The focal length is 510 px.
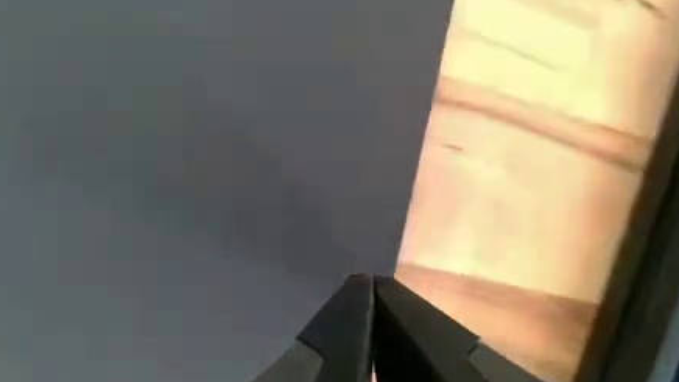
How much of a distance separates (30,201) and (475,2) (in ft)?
0.35

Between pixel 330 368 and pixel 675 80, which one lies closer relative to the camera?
pixel 330 368

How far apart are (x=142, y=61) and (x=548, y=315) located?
116 millimetres

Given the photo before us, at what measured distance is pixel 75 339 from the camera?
0.11 metres

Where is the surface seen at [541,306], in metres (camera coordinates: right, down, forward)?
(0.052, 0.030, 0.130)

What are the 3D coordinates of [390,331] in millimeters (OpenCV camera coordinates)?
(9, 24, 85)

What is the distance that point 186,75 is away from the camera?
0.359 feet

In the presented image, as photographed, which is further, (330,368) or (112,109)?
(112,109)

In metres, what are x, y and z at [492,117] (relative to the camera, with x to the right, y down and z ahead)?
(0.036, -0.017, 0.122)

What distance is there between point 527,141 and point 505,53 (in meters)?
0.02

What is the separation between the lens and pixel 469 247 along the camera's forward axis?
0.12 m

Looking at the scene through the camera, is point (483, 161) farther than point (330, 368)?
Yes

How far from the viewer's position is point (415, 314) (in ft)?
0.27

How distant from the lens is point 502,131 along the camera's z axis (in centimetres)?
12.2

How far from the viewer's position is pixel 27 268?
0.358 ft

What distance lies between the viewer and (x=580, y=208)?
12.8 centimetres

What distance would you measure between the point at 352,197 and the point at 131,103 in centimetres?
5.3

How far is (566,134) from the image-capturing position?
0.12 meters

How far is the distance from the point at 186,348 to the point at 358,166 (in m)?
0.06

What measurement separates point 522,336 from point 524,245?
2.4cm

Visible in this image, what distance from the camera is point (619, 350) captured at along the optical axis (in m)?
0.13
